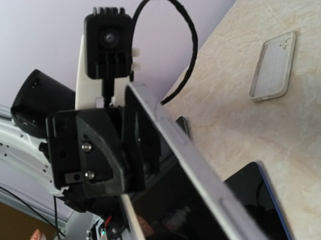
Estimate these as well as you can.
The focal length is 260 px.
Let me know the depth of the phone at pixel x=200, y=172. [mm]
67 millimeters or so.
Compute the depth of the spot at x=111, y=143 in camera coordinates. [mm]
Its depth is about 148 millimeters.
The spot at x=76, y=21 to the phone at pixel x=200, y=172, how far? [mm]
approx 704 millimeters
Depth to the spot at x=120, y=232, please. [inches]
Roughly 21 inches from the viewpoint.
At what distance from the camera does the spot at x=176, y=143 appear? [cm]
I'd say 8 centimeters.
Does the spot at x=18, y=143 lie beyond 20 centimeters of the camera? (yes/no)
Yes
